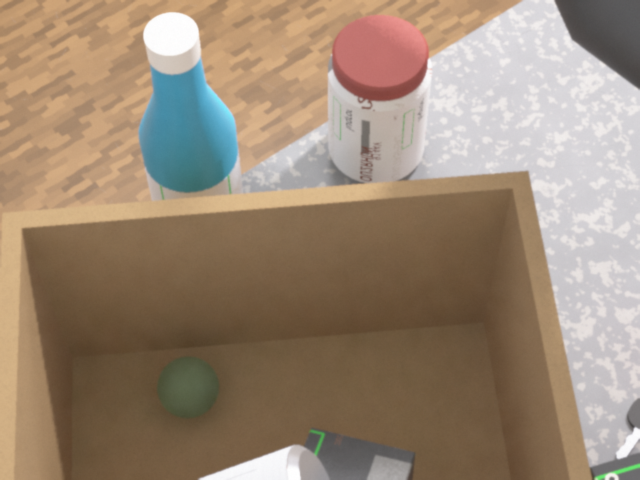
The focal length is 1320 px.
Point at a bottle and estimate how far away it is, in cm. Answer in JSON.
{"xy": [185, 119], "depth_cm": 77.0}
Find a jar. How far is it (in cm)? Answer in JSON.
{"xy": [378, 98], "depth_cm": 86.3}
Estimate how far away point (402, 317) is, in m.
0.874
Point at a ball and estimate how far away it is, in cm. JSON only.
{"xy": [188, 387], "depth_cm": 82.8}
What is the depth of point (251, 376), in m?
0.872
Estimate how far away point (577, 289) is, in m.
0.907
